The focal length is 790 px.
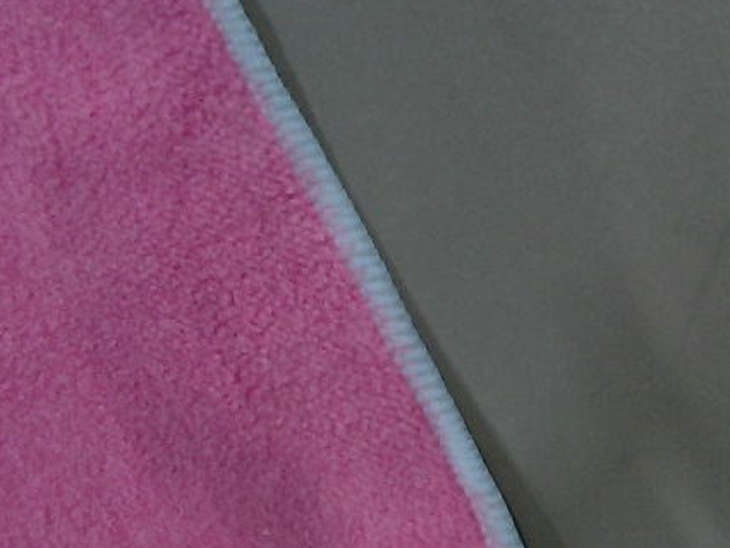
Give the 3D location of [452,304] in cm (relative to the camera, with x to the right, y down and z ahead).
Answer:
(1.6, 0.6, 14.7)

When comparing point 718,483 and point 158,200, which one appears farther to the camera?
point 158,200

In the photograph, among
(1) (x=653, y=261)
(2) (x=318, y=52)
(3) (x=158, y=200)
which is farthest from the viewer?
(3) (x=158, y=200)

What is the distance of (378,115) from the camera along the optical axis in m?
0.148

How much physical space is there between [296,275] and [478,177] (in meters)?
0.043

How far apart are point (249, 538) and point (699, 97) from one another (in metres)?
0.129

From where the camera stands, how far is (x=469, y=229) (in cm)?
14.3

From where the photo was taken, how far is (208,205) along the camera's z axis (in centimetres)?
16.7

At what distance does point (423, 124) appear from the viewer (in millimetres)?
144

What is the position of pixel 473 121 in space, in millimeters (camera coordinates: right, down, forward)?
(19, -27, 139)

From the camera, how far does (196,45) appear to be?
16.2 cm

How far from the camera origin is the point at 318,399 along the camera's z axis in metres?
0.162

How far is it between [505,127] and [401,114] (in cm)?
2.0

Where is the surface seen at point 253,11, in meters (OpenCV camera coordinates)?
(-0.021, -0.050, 0.157)

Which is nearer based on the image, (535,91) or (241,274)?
(535,91)

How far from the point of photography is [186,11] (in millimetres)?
162

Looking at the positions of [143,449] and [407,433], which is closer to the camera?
[407,433]

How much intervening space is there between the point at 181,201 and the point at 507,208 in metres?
0.071

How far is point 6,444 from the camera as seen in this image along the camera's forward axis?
0.211 m

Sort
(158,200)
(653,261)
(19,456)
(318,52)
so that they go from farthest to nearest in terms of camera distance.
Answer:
(19,456)
(158,200)
(318,52)
(653,261)

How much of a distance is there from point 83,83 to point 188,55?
0.096 ft

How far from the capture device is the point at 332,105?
152 millimetres

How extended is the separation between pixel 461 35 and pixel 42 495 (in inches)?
6.13
